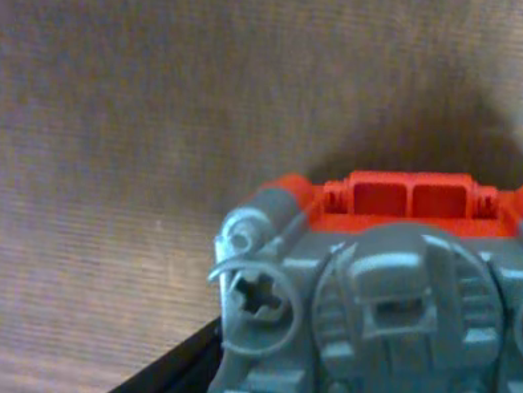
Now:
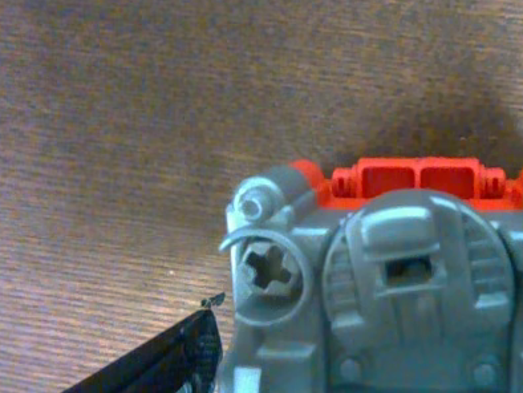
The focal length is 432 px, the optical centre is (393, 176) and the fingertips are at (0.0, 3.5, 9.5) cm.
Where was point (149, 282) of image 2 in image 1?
[136, 238]
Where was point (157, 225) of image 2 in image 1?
[141, 176]
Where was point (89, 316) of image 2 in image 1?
[77, 270]
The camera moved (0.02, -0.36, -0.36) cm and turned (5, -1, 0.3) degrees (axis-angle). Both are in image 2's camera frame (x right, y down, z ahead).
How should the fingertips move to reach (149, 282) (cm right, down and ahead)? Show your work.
Same point in image 1: (136, 238)
Lens distortion: small
Corrected for the turn = (136, 238) rotated by (-5, 1, -0.3) degrees = (142, 278)
Shift in x = 142 − 149 = -7 px, too small to triangulate
Depth by eye ≈ 12.3 cm
Right of the camera = (x − centre x) × depth / focal length = (149 − 393) × 12.3 / 432 = -6.9 cm
Down from the camera = (y − centre y) × depth / focal length = (282 − 176) × 12.3 / 432 = 3.0 cm
From the fingertips = (right, down, depth) − fingertips = (-6.9, 3.0, 12.3) − (0.0, 3.5, 9.5) = (-6.9, -0.5, 2.8) cm
Between the fingers? no
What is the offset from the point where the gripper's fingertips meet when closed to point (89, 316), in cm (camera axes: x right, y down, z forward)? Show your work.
Same point in image 1: (77, 270)
Lens distortion: small
Corrected for the turn = (77, 270) rotated by (-5, 1, -0.3) degrees = (82, 311)
Shift in x = 82 − 89 = -7 px, too small to triangulate
Depth by eye ≈ 12.6 cm
Right of the camera = (x − centre x) × depth / focal length = (89 − 393) × 12.6 / 432 = -8.9 cm
Down from the camera = (y − centre y) × depth / focal length = (316 − 176) × 12.6 / 432 = 4.1 cm
From the fingertips = (right, down, depth) − fingertips = (-8.9, 4.1, 12.6) − (0.0, 3.5, 9.5) = (-8.9, 0.6, 3.1) cm
Between the fingers? no
